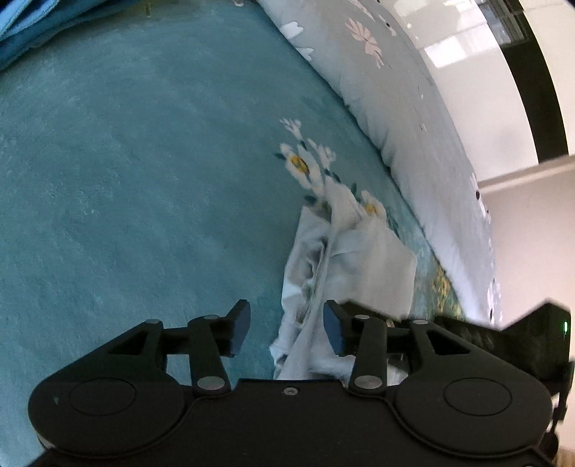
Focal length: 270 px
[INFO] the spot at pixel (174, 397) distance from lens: 5 cm
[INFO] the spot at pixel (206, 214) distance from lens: 19 cm
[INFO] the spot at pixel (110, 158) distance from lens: 14 cm
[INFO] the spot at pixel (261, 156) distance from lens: 24 cm
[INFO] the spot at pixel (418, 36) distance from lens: 106 cm
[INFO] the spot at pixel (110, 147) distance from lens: 14 cm
